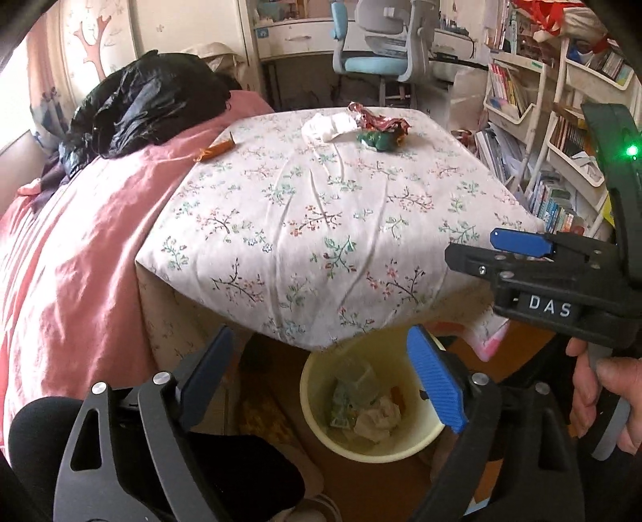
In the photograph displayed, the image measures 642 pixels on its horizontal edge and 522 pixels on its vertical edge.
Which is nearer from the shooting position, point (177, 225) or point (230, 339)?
point (230, 339)

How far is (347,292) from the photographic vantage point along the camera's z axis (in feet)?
0.76

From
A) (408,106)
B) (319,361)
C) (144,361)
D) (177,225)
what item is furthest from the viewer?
(408,106)

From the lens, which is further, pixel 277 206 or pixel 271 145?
pixel 271 145

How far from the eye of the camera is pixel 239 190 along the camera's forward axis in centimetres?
30.5

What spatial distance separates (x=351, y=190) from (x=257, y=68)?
114.2 centimetres

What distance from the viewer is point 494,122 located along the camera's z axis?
724 millimetres

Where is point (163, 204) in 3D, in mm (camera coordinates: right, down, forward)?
(-227, -84, 304)

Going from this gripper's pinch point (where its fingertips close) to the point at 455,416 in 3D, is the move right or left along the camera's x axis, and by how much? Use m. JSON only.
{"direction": "right", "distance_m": 0.043}

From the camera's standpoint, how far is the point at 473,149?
2.898 feet

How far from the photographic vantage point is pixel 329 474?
37.1cm

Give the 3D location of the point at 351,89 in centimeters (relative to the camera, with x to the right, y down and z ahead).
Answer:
(22.0, -118.1, 138.7)

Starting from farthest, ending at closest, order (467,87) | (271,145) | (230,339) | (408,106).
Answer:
1. (408,106)
2. (467,87)
3. (271,145)
4. (230,339)

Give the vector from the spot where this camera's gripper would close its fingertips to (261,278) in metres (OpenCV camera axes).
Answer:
(-0.054, -0.019, 0.097)

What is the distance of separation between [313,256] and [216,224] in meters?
0.12

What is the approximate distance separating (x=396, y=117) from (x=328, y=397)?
635 mm

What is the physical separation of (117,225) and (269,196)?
216 mm

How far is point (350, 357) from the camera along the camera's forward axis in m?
0.42

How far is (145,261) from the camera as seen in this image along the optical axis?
0.23 meters

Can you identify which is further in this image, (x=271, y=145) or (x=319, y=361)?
(x=271, y=145)

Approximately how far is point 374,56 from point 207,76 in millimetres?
658

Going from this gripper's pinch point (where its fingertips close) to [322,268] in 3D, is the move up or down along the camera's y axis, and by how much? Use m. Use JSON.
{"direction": "up", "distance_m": 0.029}

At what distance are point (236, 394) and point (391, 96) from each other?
6.224 ft

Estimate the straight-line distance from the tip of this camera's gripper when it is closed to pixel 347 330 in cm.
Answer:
13.7

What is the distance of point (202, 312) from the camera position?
31.8 centimetres

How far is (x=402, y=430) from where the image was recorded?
398mm

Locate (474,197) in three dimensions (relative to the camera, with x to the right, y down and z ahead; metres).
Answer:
(0.195, -0.081, 0.259)
